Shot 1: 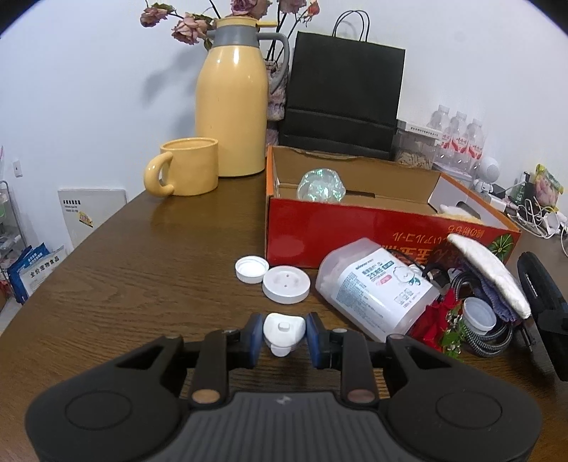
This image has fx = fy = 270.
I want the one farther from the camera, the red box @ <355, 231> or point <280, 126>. point <280, 126>
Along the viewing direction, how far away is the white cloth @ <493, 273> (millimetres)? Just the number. 176
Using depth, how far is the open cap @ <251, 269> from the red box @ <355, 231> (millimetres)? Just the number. 98
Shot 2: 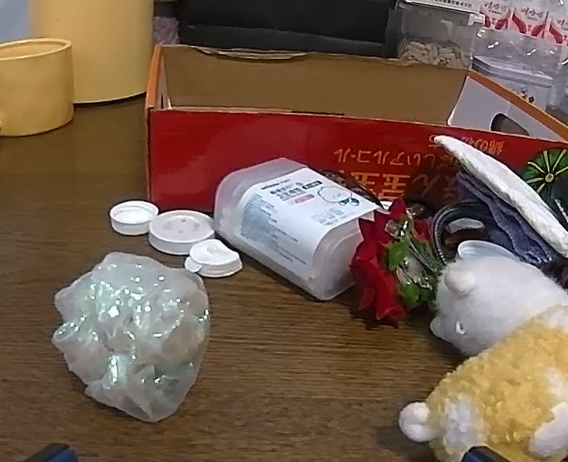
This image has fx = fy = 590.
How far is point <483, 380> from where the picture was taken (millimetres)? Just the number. 192
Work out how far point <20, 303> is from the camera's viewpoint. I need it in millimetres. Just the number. 278
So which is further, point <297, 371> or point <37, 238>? point <37, 238>
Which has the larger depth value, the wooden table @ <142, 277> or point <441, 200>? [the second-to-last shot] point <441, 200>
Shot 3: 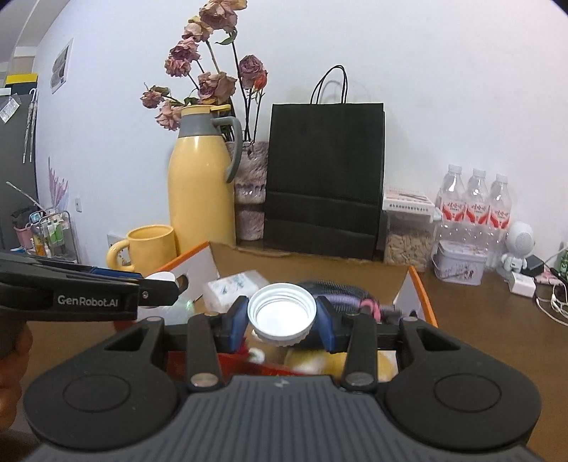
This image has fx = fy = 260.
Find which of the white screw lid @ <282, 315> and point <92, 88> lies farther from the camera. point <92, 88>
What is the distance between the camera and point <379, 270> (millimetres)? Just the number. 365
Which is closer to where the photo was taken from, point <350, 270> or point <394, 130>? point <350, 270>
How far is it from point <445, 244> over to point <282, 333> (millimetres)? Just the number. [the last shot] 476
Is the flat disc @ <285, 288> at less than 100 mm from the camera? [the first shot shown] nope
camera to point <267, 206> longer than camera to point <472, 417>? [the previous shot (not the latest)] yep
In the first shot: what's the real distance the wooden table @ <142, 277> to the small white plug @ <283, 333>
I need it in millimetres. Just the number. 161
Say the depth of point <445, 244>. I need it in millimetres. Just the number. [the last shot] 473
